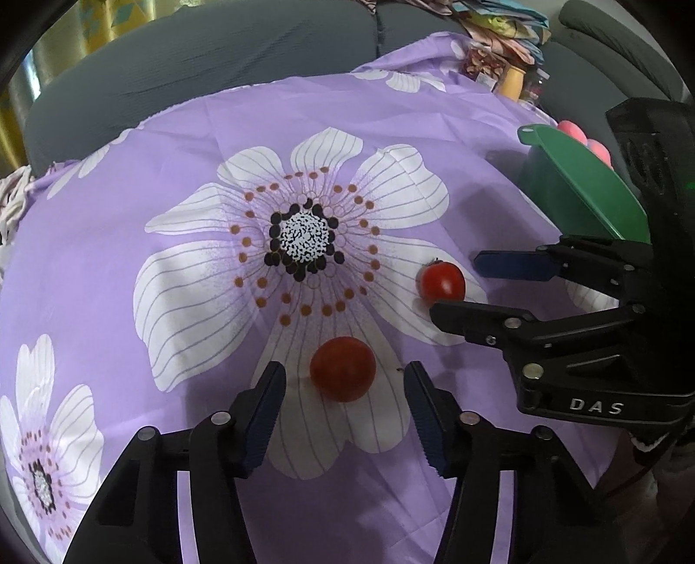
Prompt: does pixel x=390, y=285 sit further than 0.3 m away from the lens
Reply YES or NO.
Response: NO

Prompt: Depth check: which is nearer the camera, pixel x=196, y=464 or the purple floral cloth at x=130, y=277?
Response: It looks like pixel x=196, y=464 is nearer.

Prompt: Find the distance between pixel x=408, y=155 and the camera.
Response: Roughly 0.188 m.

Prompt: Looking at this photo, what's the depth of pixel x=397, y=250?
Response: Pixel x=397, y=250 sits about 0.168 m away.

Prompt: Between pixel x=401, y=409 and pixel x=297, y=190, which is nearer the lens?
Response: Should be pixel x=401, y=409.

Prompt: Is pixel x=122, y=330 more than 0.06 m from where the picture was taken? Reply YES or NO.
Response: YES

